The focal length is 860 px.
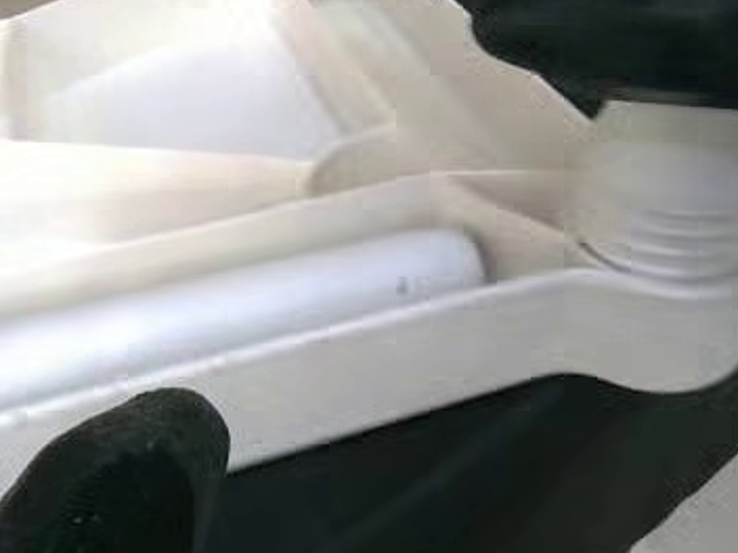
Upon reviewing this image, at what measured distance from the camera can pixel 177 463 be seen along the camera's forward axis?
0.09 metres

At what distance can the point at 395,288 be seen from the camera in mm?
218

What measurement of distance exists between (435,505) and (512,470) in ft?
0.08

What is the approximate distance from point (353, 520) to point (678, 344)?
9.9 cm

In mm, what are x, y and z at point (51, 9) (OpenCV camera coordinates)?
(-119, -101, 333)

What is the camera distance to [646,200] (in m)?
0.20

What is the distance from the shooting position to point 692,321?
220mm

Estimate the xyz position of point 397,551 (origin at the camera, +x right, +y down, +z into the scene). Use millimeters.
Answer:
(7, 68, 205)

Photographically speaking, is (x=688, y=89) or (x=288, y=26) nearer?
(x=688, y=89)

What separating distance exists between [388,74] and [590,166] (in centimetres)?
14.4

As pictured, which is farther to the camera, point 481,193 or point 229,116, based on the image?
point 229,116

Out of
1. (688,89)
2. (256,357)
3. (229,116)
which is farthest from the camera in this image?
(229,116)

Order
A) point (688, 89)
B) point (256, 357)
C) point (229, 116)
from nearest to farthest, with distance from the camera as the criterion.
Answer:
point (688, 89), point (256, 357), point (229, 116)

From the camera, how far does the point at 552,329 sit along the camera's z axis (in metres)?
0.22

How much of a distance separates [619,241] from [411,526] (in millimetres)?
89

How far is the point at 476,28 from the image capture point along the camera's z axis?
16.5 cm

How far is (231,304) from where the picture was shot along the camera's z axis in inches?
8.13

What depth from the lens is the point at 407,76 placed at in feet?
1.11

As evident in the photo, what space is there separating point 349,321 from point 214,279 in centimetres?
3.5

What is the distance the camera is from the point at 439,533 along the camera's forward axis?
21.2cm

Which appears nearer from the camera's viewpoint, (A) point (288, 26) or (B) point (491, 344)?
(B) point (491, 344)

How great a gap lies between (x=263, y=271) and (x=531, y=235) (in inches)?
2.82

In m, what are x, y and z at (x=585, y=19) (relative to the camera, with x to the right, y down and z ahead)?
(0.037, -0.044, 0.144)
